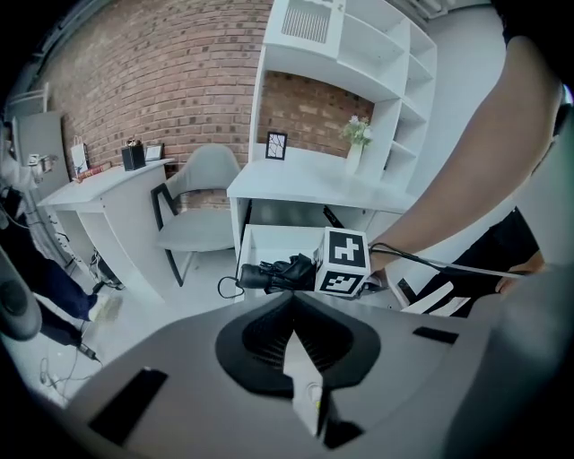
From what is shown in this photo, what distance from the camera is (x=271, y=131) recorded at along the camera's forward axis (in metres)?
0.713

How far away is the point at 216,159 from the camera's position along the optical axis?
2.290ft

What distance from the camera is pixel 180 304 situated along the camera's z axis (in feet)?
2.097

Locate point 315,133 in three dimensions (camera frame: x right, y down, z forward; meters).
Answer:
(0.168, -0.596, 0.751)

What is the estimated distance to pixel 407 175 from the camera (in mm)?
698

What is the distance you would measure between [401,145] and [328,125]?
17.86 inches

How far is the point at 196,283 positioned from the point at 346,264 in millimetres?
995

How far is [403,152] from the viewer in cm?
65.4

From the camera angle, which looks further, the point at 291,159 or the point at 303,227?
the point at 291,159

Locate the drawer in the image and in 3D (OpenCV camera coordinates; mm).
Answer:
(269, 241), at (-57, 43, 400)

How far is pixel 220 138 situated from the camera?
68.2 cm

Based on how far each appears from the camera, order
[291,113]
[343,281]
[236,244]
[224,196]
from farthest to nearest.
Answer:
[224,196], [291,113], [236,244], [343,281]

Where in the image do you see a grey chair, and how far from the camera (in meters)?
(197, 231), 0.591 meters

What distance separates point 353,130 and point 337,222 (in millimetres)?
487

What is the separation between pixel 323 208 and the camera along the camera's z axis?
68.6 centimetres

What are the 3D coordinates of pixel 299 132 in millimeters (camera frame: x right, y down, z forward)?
(64, -586, 736)

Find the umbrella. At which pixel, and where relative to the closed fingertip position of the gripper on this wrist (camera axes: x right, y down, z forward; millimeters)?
(269, 272), offset (-38, 20, 99)

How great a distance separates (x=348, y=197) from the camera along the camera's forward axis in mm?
324

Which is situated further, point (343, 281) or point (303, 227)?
point (303, 227)

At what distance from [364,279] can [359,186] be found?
42.3cm
